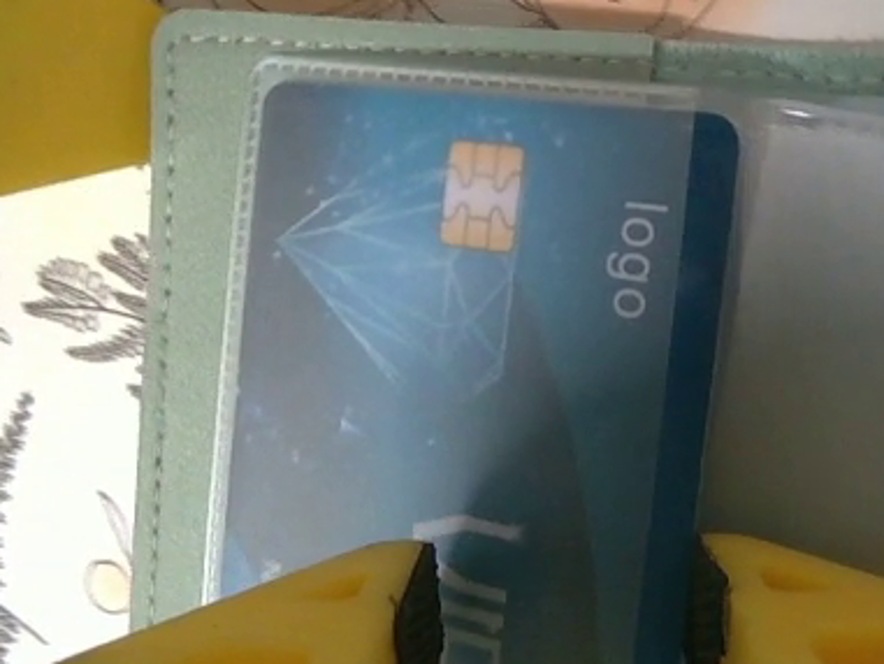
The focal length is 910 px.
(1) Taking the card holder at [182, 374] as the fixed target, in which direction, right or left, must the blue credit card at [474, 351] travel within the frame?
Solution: left
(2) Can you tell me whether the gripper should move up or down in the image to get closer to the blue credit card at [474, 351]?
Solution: up
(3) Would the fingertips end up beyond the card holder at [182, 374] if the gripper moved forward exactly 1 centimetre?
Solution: no
